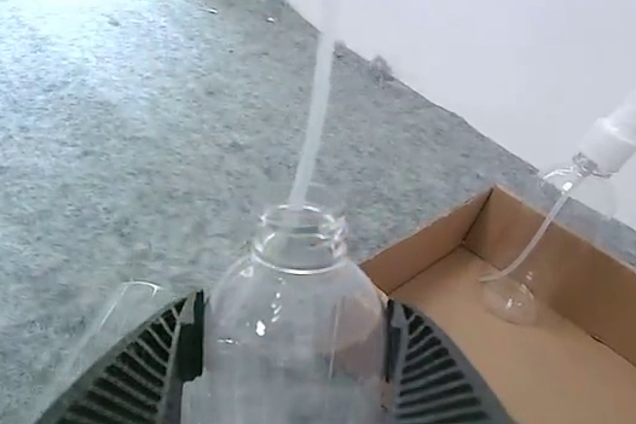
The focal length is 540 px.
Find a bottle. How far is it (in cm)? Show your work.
Pixel: (294, 318)
Endpoints: (204, 335), (383, 342)
Size in pixels = sqrt((383 - 204)^2 + (342 - 335)^2) = 179 px
Real size ≈ 4.0 cm
Distance = focal length * real size / size in pixels = 540 * 4.0 / 179 = 12.1 cm
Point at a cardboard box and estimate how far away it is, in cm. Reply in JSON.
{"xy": [577, 376], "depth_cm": 29.9}
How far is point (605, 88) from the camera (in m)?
0.440
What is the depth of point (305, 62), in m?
0.568
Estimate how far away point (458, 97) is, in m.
0.542
